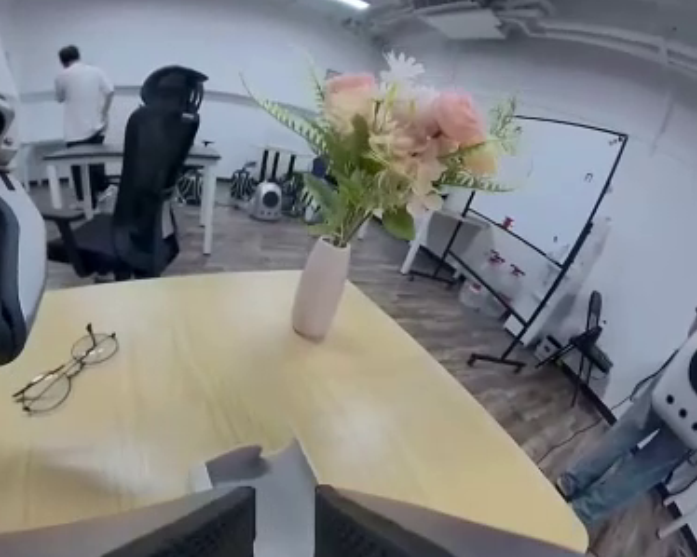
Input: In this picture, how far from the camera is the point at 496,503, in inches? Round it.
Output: The point at 496,503 sits about 9 in away.
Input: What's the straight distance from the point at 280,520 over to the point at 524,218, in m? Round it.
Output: It comes to 2.41 m.
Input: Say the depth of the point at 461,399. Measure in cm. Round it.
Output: Somewhere near 36 cm.
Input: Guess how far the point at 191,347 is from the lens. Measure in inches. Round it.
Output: Its depth is about 11 in.
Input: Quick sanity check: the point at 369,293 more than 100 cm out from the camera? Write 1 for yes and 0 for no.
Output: 1
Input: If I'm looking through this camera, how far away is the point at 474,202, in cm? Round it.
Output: It's 262 cm away.
